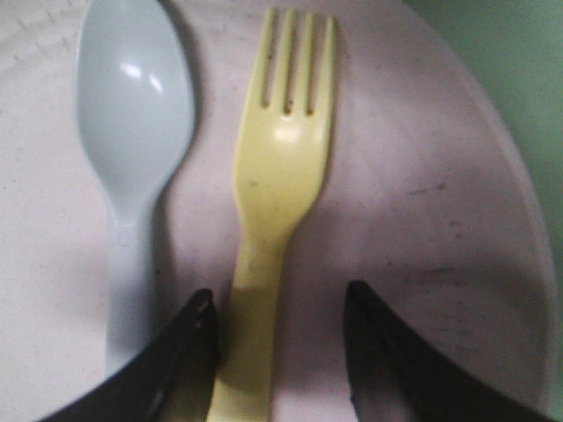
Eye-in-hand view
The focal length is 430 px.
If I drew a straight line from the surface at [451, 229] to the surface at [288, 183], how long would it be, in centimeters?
4.5 centimeters
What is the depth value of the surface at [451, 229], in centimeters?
11.5 centimeters
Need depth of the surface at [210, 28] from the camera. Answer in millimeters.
109 millimeters
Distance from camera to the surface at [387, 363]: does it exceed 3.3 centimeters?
Yes
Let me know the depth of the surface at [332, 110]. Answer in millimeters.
111 millimeters
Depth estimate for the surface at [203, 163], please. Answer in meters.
0.116 meters
